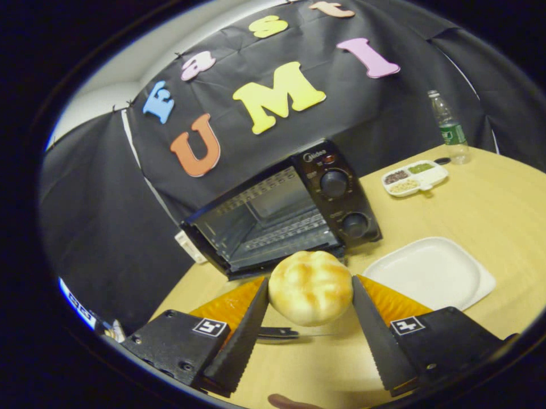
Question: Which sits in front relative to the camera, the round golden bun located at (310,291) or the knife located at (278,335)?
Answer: the round golden bun

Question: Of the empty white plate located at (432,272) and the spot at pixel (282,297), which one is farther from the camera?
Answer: the empty white plate located at (432,272)

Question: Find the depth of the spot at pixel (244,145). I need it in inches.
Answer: approximately 30.7 inches

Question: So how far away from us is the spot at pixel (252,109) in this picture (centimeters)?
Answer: approximately 70.0 centimeters

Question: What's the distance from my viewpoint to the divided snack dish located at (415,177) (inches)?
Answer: approximately 13.7 inches

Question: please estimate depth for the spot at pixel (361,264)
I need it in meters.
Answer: approximately 0.253 meters

